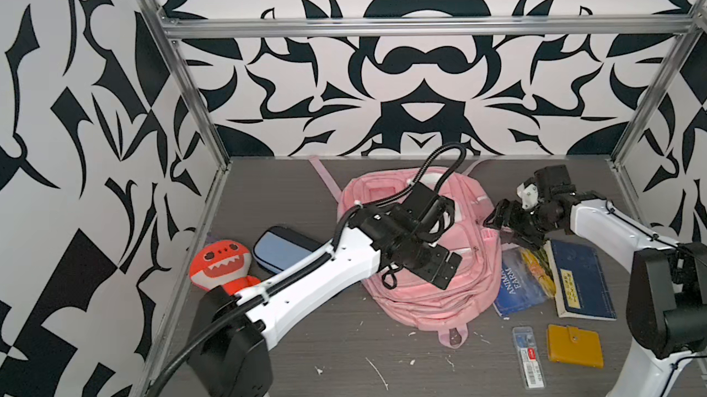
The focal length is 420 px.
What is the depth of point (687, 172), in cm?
99.9
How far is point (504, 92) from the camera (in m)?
1.123
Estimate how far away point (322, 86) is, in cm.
110.7
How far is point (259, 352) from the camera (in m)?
0.442
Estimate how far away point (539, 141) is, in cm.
125.8
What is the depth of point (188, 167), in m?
1.111
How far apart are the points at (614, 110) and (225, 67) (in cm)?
104.4
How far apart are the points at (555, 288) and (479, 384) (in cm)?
27.8
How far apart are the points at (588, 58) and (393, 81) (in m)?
0.493
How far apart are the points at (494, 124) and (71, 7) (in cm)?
97.3
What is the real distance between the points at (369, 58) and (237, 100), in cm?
39.1
